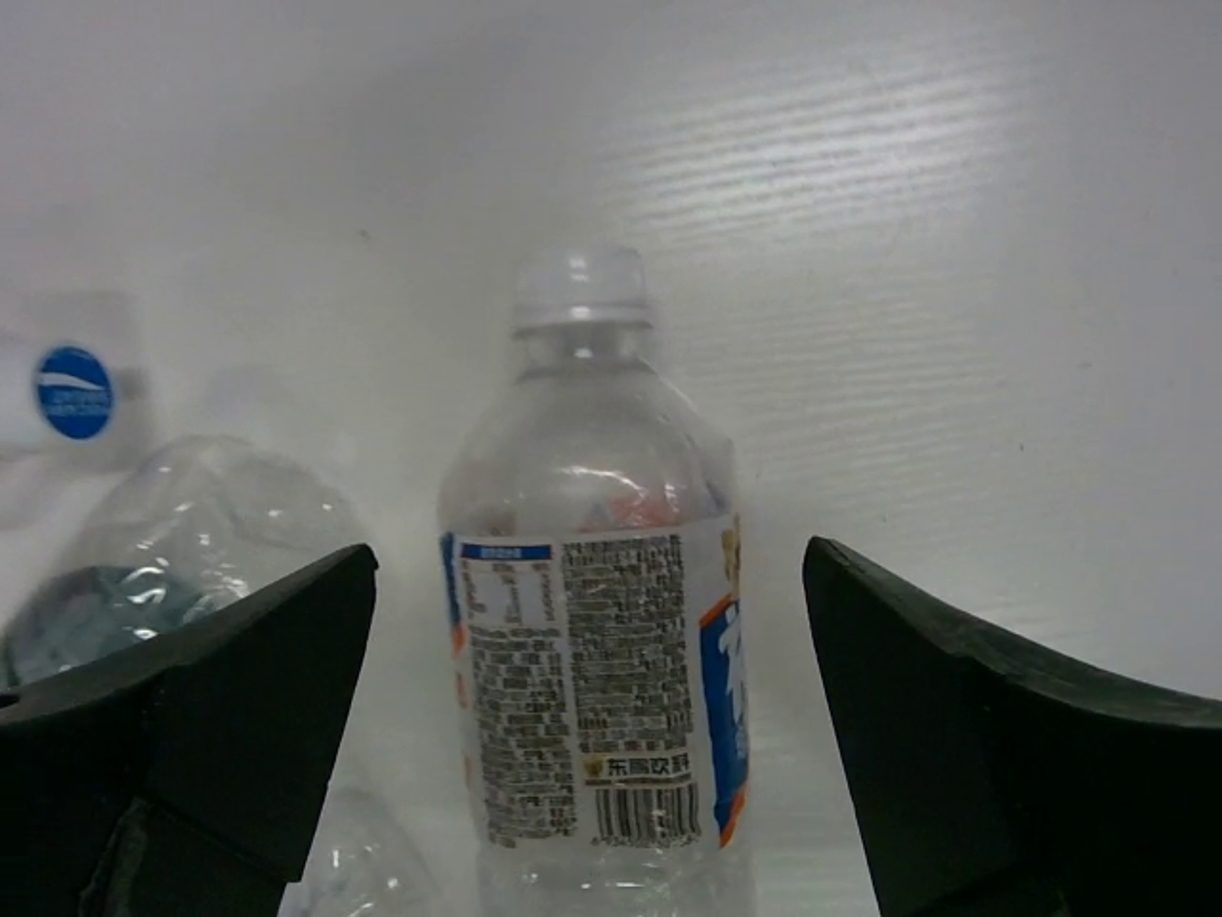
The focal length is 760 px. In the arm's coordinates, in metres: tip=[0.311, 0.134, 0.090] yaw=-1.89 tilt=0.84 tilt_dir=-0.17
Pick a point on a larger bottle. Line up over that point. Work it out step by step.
Larger bottle: pixel (592, 520)
Where the gripper would land: (591, 558)
Error right in the image: about 0.000 m
Error up in the image: about 0.007 m
Image right, in the arm's axes = (cos(yaw), sin(yaw)) = (cos(-1.89), sin(-1.89)) = (-0.314, -0.949)
Image up, in the arm's axes = (-sin(yaw), cos(yaw)) = (0.949, -0.314)
Move = error right * image right + error up * image up = 0.000 * (-0.314, -0.949) + 0.007 * (0.949, -0.314) = (0.007, -0.002) m
Target = tip + move = (0.311, 0.134) + (0.007, -0.002) = (0.318, 0.132) m
Distance to move = sqrt(0.007^2 + (-0.002)^2) = 0.007 m
Lined up to begin with (within 0.02 m)? 0.007 < 0.02, so yes
